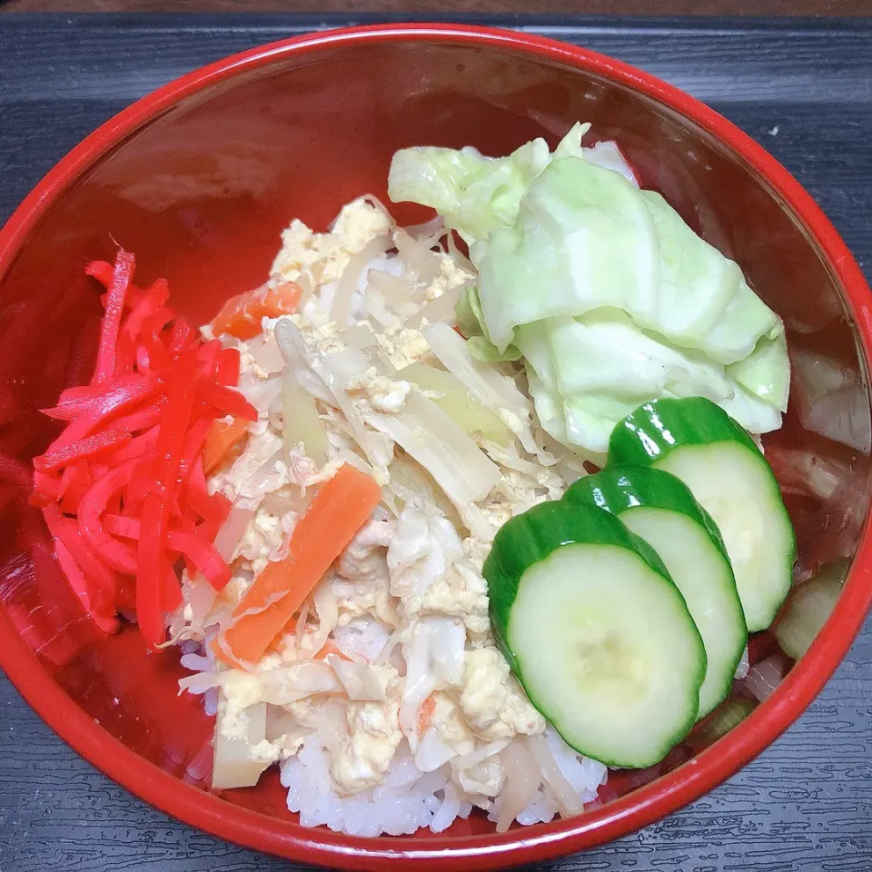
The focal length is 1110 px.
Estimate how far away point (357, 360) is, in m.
0.190
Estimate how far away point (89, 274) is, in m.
0.202
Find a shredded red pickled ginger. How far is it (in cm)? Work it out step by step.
Location: (137, 460)
Edges: (113, 631), (132, 255)
Span in pixels = sqrt((132 - 113)^2 + (631 - 255)^2) = 376 px
Physical span ≈ 6.4 cm
Depth = focal length * physical span / span in pixels = 1110 * 6.4 / 376 = 18.9 cm
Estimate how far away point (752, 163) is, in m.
0.194
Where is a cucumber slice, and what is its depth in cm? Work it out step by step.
Location: (595, 632)
Edges: (528, 510), (664, 756)
Span in pixels = sqrt((664 - 528)^2 + (756 - 510)^2) = 281 px
Physical span ≈ 4.2 cm
Depth = focal length * physical span / span in pixels = 1110 * 4.2 / 281 = 16.6 cm
